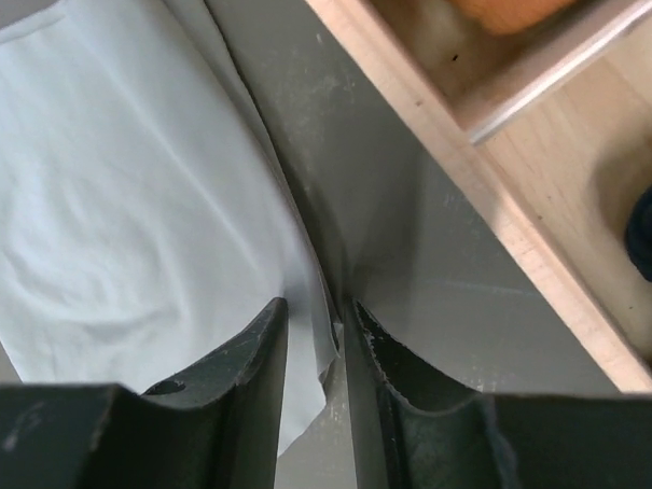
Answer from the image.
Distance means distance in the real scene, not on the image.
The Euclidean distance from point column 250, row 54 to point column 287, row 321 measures 8 cm.
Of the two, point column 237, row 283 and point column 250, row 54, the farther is point column 237, row 283.
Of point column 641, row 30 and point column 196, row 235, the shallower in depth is point column 641, row 30.
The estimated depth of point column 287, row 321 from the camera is 14 cm.
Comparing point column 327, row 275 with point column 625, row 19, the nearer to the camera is point column 625, row 19.
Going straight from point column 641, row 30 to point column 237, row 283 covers 14 cm.
